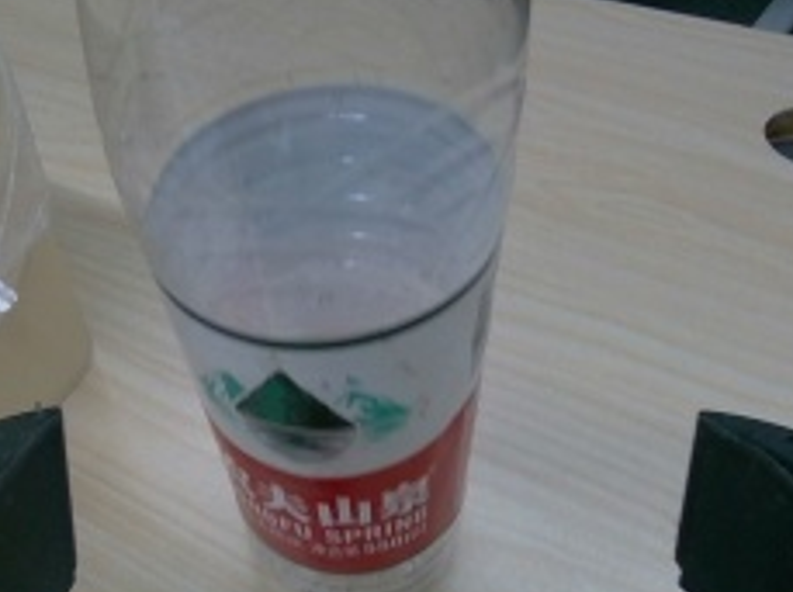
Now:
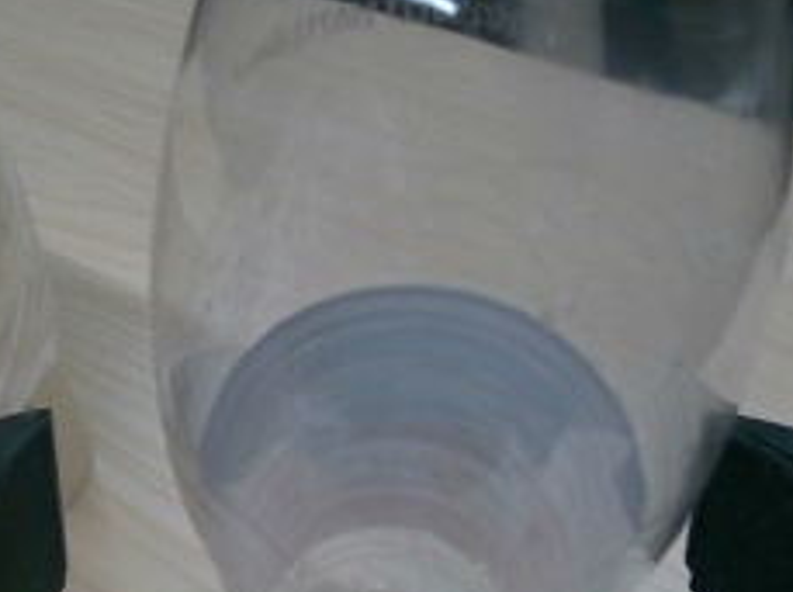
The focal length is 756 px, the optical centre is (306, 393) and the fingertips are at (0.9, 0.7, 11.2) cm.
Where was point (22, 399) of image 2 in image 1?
[17, 254]
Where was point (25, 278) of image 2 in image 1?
[15, 153]
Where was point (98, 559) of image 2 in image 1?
[99, 429]
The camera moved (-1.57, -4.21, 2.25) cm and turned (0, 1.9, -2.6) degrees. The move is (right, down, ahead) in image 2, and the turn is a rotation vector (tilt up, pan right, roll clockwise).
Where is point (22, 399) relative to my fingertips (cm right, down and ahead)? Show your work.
Same point in image 1: (17, 254)
Lens distortion: small
Corrected for the turn = (17, 254) rotated by (0, -1.9, 2.6) degrees = (-5, 238)
Parallax in y = 238 - 399 = -161 px
Pixels from centre = 238 - 393 = -155 px
Depth = (focal length * move down - pixels from centre * move ahead) / parallax = (756 * (-4.21) - (-155) * 2.25) / (-161) = (-3182.76 - (-348.75)) / (-161) = -2834.01 / (-161) = 17.6 cm
Right of the camera = (x - centre x) * depth / focal length = (22 - 306) * 17.6 / 756 = -6.6 cm
Down from the camera = (y - centre y) * depth / focal length = (399 - 393) * 17.6 / 756 = 0.1 cm
Offset = (right, down, depth) - fingertips = (-6.6, 0.1, 17.6) - (0.9, 0.7, 11.2) = (-7.5, -0.6, 6.4) cm
Is that point where the fingertips would close? no
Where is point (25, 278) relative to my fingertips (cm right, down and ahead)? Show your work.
Same point in image 1: (15, 153)
Lens distortion: small
Corrected for the turn = (15, 153) rotated by (0, -1.9, 2.6) degrees = (-3, 136)
Parallax in y = 136 - 278 = -142 px
Pixels from centre = 136 - 393 = -257 px
Depth = (focal length * move down - pixels from centre * move ahead) / parallax = (756 * (-4.21) - (-257) * 2.25) / (-142) = (-3182.76 - (-578.25)) / (-142) = -2604.51 / (-142) = 18.3 cm
Right of the camera = (x - centre x) * depth / focal length = (25 - 306) * 18.3 / 756 = -6.8 cm
Down from the camera = (y - centre y) * depth / focal length = (278 - 393) * 18.3 / 756 = -2.8 cm
Offset = (right, down, depth) - fingertips = (-6.8, -2.8, 18.3) - (0.9, 0.7, 11.2) = (-7.7, -3.5, 7.1) cm
Is that point where the fingertips would close? no
